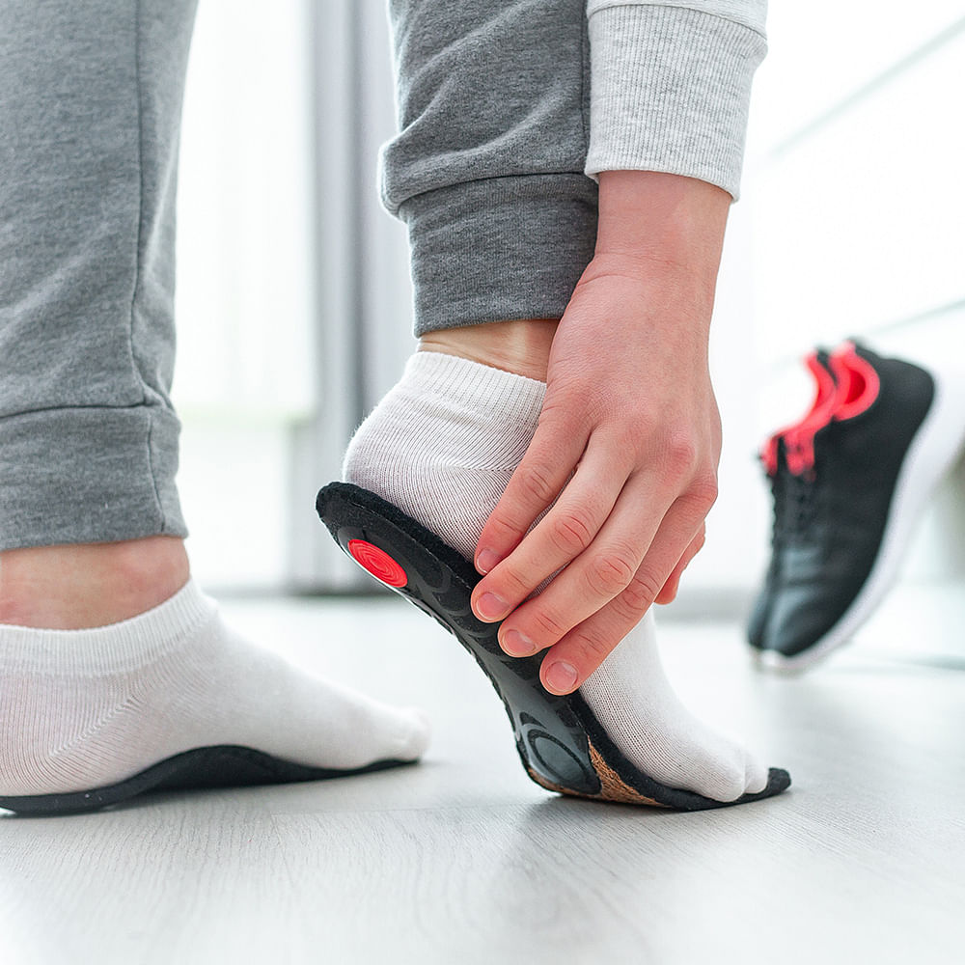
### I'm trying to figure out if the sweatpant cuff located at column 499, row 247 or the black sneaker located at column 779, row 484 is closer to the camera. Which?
the sweatpant cuff

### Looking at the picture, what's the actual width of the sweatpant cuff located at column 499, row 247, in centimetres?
7.2 cm

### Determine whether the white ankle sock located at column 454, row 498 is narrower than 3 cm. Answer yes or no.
no

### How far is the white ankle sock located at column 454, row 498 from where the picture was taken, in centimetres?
59.4 cm

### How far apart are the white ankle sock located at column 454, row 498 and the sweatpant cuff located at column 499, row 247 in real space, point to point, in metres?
0.094 m

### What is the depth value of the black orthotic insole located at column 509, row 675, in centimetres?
59.7 cm

